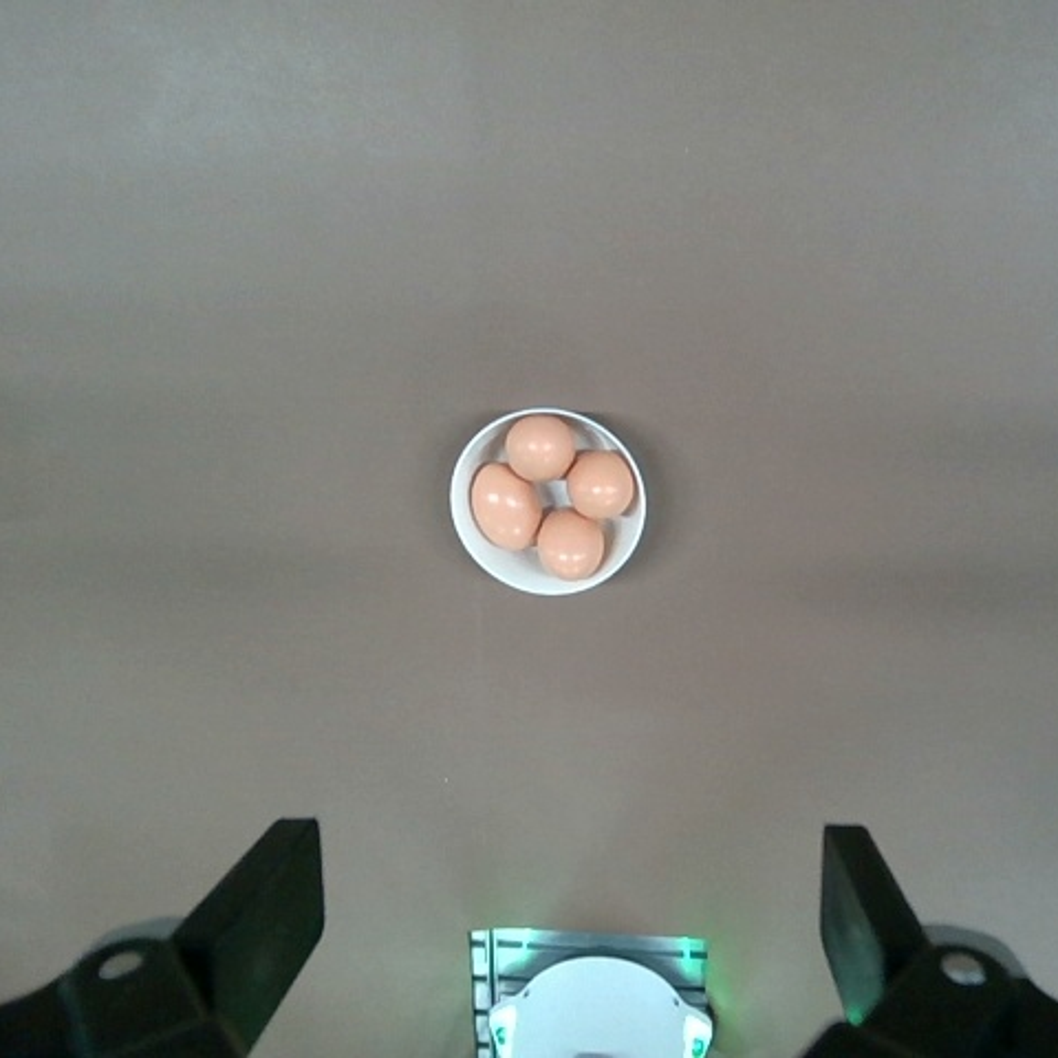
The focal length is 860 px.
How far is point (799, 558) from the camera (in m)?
0.575
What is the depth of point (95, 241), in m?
0.520
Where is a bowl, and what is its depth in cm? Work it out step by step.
Pixel: (521, 571)
Edges: (450, 501), (644, 501)
Apparent span = 644 − 450 = 194 px
Actual span ≈ 12.0 cm
Distance = focal length × actual span ÷ apparent span = 860 × 12.0 ÷ 194 = 53.2 cm
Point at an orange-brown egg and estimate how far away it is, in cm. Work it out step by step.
Pixel: (569, 538)
Edges: (538, 544), (605, 544)
Apparent span = 605 − 538 = 67 px
Actual span ≈ 4.1 cm
Distance = focal length × actual span ÷ apparent span = 860 × 4.1 ÷ 67 = 52.6 cm
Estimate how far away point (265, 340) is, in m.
0.537
